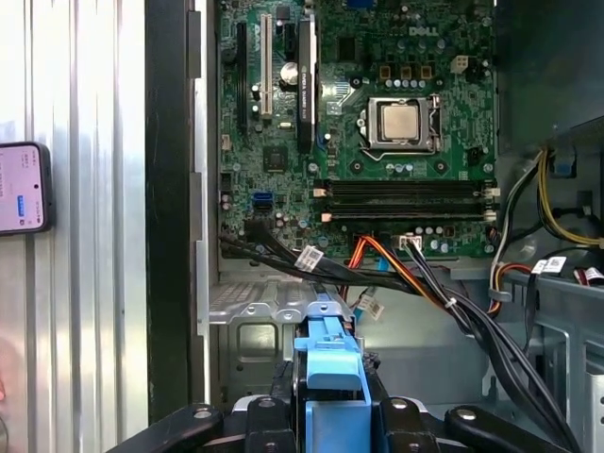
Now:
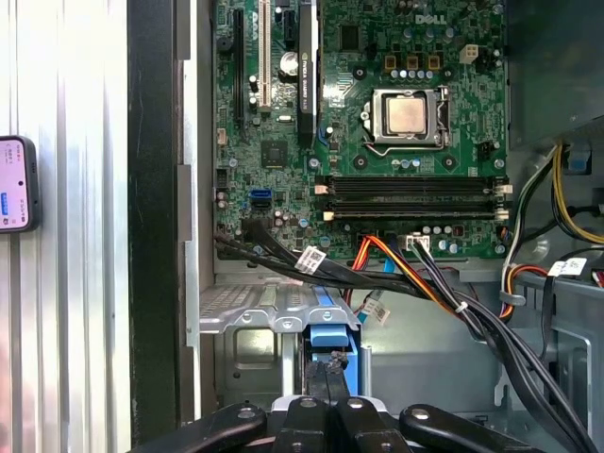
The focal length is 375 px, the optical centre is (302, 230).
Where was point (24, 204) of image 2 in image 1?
[39, 206]
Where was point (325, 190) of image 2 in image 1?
[323, 193]
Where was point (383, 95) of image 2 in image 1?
[378, 103]
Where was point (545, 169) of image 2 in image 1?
[532, 173]
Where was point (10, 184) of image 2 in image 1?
[26, 187]
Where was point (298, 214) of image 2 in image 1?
[298, 216]
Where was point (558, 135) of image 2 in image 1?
[542, 141]
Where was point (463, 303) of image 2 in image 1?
[452, 299]
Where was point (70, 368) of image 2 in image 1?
[82, 361]
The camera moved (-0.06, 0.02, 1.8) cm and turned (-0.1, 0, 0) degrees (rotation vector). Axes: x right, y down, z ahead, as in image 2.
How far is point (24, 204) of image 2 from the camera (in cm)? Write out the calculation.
Match in image 1: (39, 206)
Lens distortion: small
Without the rotation = (39, 206) rotated by (0.1, 0, 0) degrees = (39, 205)
Disparity in x = 39 - 24 = 15 px
Pixels from centre = 39 - 302 = -263 px
Depth = (focal length × move right - pixels from centre × move ahead) / disparity = (375 × (-0.06) - (-263) × 1.8) / 15 = (-22.5 - (-473.4)) / 15 = 450.9 / 15 = 30.1 cm
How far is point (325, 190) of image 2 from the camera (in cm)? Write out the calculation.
Match in image 1: (323, 193)
Lens distortion: small
Without the rotation = (323, 193) rotated by (0.1, 0, 0) degrees = (323, 192)
Disparity in x = 323 - 325 = -2 px, too small to triangulate
Depth by eye ≈ 29.1 cm
